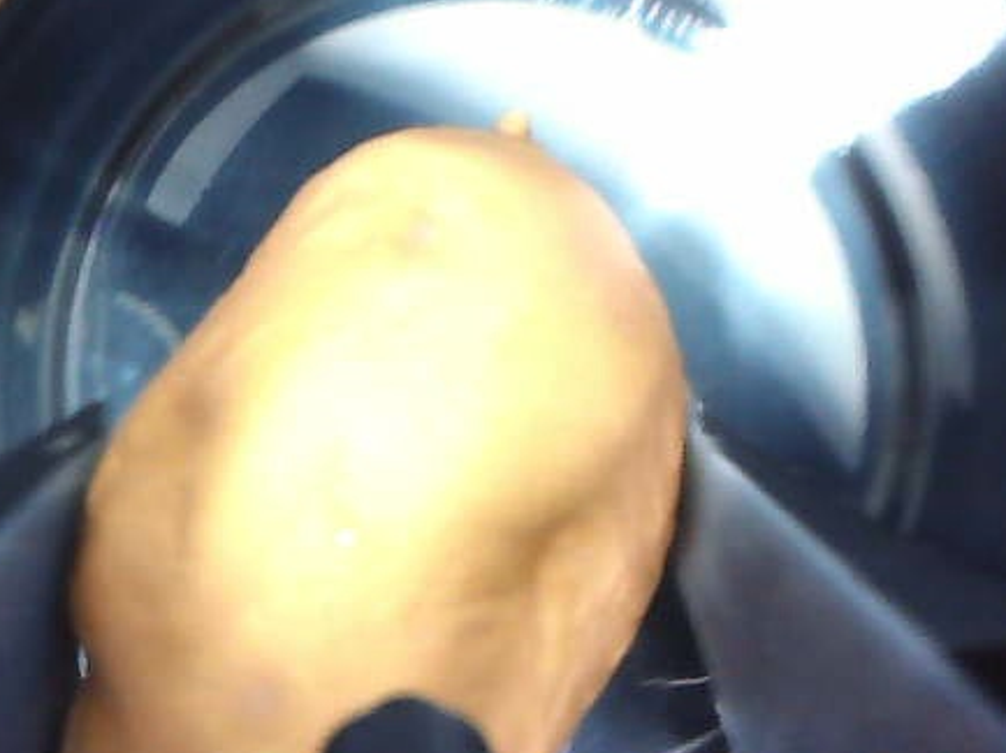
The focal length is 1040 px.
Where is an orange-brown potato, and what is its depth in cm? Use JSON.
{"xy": [395, 480], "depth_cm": 9.4}
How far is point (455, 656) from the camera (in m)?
0.093
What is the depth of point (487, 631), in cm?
9.5
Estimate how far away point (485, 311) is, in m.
0.102
